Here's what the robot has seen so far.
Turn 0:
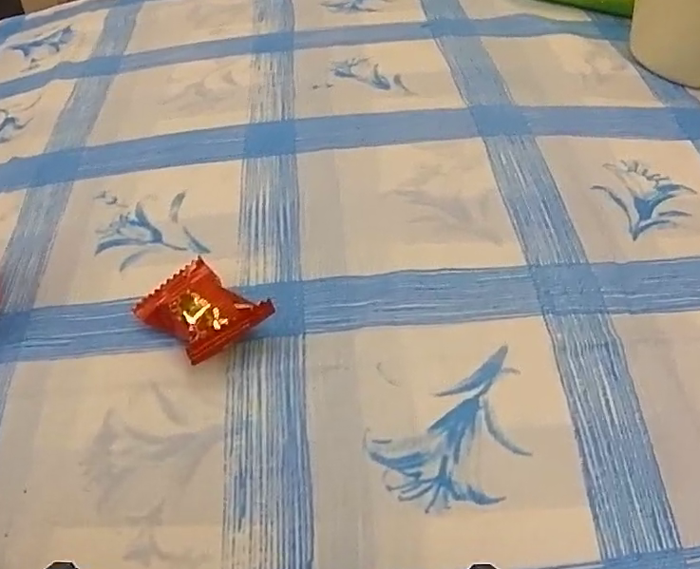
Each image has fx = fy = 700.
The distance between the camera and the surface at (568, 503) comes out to 20.0 cm.
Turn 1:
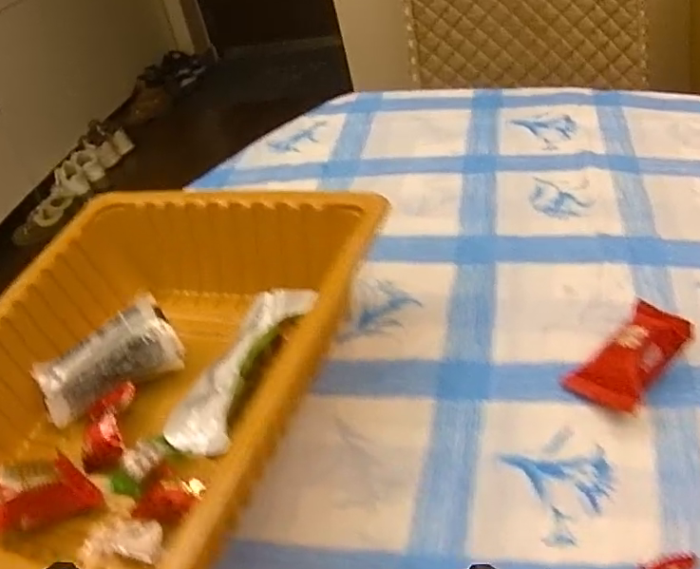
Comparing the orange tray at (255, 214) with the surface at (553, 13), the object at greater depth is the surface at (553, 13).
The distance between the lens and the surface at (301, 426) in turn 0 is 22.5 cm.
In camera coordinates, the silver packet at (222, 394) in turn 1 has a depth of 36.5 cm.
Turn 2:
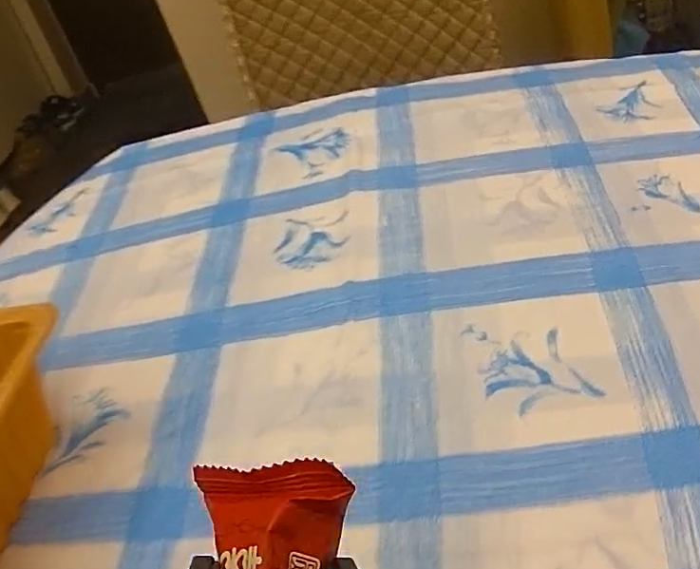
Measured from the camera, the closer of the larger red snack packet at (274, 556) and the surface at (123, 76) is the larger red snack packet at (274, 556).
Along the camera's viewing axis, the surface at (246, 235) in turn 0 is 29.4 cm out.
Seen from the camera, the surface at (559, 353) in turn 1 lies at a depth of 37.6 cm.
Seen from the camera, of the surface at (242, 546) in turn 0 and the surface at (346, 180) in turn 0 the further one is the surface at (346, 180) in turn 0.
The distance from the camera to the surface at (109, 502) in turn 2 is 30.5 cm.
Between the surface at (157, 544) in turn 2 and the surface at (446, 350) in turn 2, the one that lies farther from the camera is the surface at (446, 350) in turn 2.
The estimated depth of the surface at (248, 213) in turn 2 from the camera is 46.8 cm.
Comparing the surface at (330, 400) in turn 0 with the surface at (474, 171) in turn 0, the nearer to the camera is the surface at (330, 400) in turn 0.
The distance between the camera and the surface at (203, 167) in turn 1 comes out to 237.3 cm.
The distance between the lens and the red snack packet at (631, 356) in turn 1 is 33.1 cm.
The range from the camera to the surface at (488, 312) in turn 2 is 34.4 cm.
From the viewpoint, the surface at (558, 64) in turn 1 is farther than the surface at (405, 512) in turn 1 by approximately 87.1 cm.
